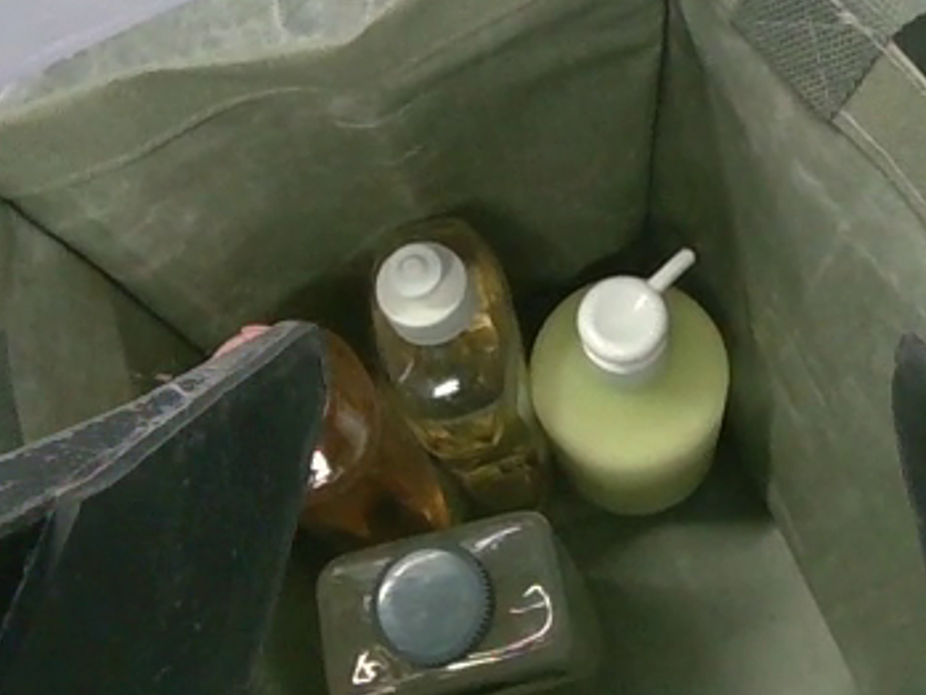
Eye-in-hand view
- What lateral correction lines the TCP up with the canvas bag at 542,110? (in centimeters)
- Close to 2.8 centimeters left.
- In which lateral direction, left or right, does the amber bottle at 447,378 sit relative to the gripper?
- Left, as far as I can tell.
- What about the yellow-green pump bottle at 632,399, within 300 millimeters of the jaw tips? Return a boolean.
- true
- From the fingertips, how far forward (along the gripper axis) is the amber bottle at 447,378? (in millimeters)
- About 108 millimeters along the axis.
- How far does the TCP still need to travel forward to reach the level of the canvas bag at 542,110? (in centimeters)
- Estimated 17.0 centimeters.
